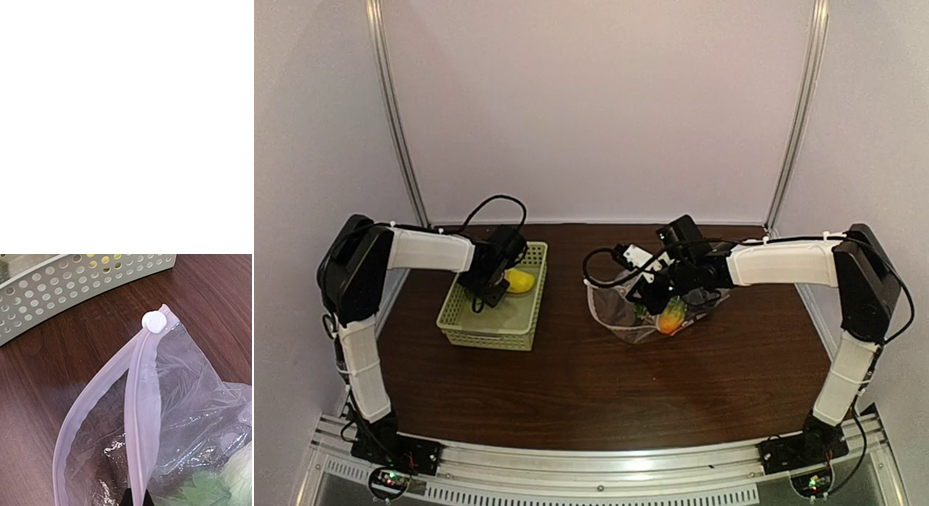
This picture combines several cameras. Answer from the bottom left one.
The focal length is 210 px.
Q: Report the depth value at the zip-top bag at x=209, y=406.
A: Roughly 0.190 meters from the viewpoint.
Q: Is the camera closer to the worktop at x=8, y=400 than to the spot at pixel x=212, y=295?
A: yes
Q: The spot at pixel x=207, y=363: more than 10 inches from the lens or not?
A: no
